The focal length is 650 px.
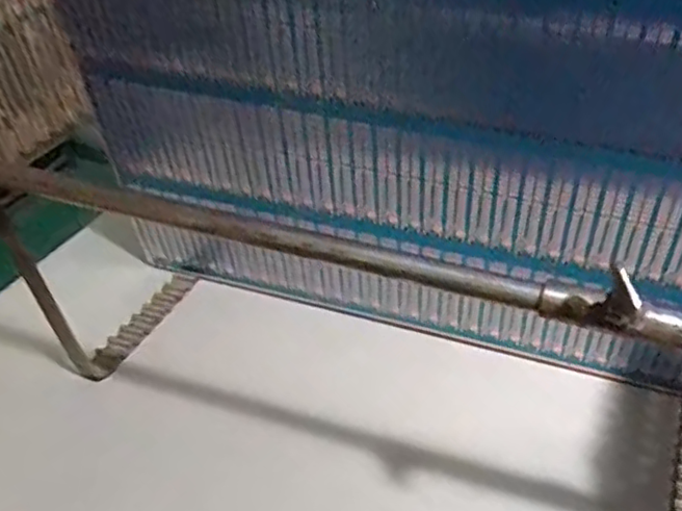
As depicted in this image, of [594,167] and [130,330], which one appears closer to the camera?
[594,167]

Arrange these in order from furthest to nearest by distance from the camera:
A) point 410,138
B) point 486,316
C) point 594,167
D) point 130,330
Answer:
point 130,330 > point 486,316 > point 410,138 > point 594,167

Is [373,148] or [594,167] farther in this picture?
[373,148]

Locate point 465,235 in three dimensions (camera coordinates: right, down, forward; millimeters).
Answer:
(83, -12, 426)

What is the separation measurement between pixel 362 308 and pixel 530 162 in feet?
0.597

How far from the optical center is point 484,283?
0.254 m

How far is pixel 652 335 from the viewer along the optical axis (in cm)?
23.0

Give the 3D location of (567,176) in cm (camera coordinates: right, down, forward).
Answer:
(13.3, -4.5, 37.8)

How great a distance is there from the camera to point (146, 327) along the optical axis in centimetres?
53.0

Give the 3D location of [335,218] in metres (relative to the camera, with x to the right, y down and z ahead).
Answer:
(-0.001, -0.023, 0.462)

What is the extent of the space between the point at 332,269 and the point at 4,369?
0.248 meters

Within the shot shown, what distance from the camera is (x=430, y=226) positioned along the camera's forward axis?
43.6 centimetres

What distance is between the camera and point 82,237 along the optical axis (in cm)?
60.9

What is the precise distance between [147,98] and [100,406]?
0.217 meters

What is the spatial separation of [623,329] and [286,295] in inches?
13.25

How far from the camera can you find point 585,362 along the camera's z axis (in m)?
0.441

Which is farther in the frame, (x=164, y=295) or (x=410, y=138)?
(x=164, y=295)

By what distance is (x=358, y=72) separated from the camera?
0.399m

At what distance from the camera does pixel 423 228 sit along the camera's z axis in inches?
17.24

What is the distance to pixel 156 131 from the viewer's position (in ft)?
1.628

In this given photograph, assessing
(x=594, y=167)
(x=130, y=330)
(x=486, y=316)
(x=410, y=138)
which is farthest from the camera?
(x=130, y=330)

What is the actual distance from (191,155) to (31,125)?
0.098 meters

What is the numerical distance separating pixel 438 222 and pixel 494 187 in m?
0.048
